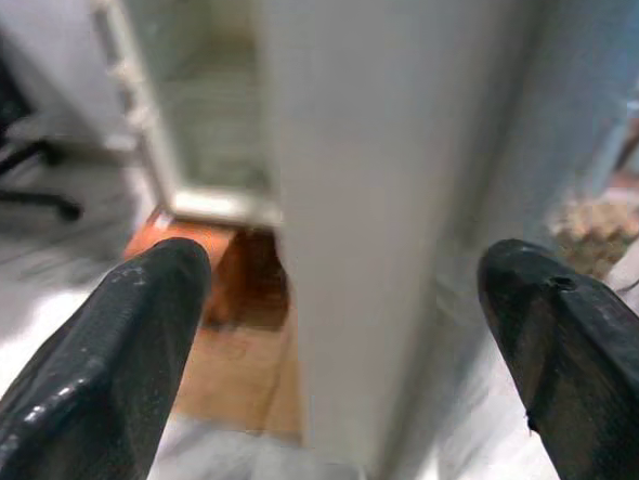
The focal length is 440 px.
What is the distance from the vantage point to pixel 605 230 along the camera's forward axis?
2.612ft

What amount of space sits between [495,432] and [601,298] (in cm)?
89.6

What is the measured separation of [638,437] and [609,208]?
3.051ft

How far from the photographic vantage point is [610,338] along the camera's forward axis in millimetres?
62

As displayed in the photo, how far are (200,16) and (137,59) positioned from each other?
233 millimetres

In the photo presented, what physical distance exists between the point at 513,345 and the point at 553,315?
1.6cm

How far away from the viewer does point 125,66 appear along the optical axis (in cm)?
69.0

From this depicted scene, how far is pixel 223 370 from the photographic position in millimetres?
921

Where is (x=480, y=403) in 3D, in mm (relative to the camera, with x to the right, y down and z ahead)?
(320, 325, 876)

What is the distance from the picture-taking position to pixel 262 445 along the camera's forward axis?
83.0 centimetres

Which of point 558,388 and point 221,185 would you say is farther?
point 221,185

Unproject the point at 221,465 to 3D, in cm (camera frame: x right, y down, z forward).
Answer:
(-17.9, 41.3, 81.0)

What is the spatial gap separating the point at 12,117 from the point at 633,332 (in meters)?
1.163

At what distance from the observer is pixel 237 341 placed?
0.962m

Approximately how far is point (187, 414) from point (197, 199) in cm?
42.9

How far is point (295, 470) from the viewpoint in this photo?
804 mm

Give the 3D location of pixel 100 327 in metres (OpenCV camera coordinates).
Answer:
(-0.031, 0.012, 0.063)

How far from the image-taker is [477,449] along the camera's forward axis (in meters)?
0.819

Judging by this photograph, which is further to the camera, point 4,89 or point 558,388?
point 4,89

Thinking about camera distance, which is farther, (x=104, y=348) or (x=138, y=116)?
(x=138, y=116)

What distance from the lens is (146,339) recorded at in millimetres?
67

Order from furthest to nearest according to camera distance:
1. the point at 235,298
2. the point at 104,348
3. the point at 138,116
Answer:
the point at 235,298 > the point at 138,116 > the point at 104,348

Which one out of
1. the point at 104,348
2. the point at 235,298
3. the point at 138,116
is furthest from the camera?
the point at 235,298
